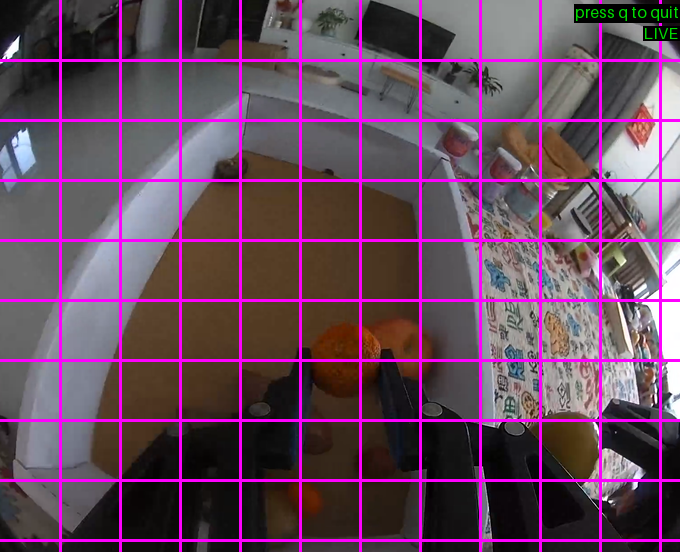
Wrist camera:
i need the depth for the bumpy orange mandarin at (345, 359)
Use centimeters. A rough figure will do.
approximately 10 centimeters
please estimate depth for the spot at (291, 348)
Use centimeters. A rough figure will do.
approximately 24 centimeters
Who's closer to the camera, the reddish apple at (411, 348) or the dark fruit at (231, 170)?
the reddish apple
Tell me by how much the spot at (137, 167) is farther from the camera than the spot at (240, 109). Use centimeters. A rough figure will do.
approximately 72 centimeters
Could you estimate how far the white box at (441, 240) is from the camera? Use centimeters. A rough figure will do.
approximately 30 centimeters
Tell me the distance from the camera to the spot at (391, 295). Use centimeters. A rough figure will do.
approximately 31 centimeters
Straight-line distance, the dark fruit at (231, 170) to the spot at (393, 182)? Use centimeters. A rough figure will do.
approximately 23 centimeters
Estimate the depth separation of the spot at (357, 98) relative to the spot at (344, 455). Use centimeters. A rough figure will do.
approximately 184 centimeters
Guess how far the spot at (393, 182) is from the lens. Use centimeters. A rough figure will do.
approximately 39 centimeters
